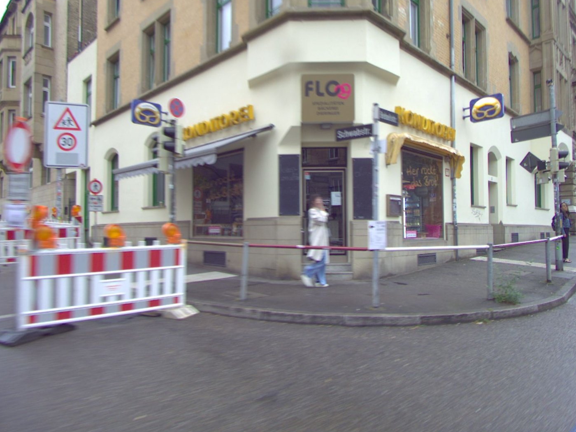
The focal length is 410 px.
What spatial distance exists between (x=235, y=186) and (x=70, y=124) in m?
6.45

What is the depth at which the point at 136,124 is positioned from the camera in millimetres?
13887

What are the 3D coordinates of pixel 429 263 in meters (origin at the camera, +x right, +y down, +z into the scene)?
(3.56, 1.14, 10.44)

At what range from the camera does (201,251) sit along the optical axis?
1085 cm

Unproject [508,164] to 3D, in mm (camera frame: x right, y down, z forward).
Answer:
(8495, -1925, 16086)

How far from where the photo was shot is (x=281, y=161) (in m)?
8.88

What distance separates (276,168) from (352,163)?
1.66m

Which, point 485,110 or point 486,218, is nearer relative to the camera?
point 485,110

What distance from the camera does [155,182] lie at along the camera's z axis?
13.5 metres

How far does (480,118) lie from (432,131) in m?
2.31

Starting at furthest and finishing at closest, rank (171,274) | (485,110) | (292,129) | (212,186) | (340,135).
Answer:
(485,110) > (212,186) > (171,274) > (292,129) > (340,135)

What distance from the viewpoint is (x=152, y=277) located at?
8766 mm

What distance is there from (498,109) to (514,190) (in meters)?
3.35

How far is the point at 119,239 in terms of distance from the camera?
1449 centimetres

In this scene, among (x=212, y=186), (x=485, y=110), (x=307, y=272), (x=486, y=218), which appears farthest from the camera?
(x=486, y=218)

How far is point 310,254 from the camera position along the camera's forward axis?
25.3ft

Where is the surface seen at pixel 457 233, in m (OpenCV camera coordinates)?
(4.74, 0.46, 11.68)

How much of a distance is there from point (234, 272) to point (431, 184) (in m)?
5.74

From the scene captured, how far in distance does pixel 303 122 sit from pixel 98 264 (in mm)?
5302

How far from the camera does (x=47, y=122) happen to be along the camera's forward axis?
1236 centimetres

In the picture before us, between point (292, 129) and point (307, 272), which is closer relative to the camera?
point (307, 272)

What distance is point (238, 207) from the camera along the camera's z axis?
998 cm

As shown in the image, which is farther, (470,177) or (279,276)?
(470,177)
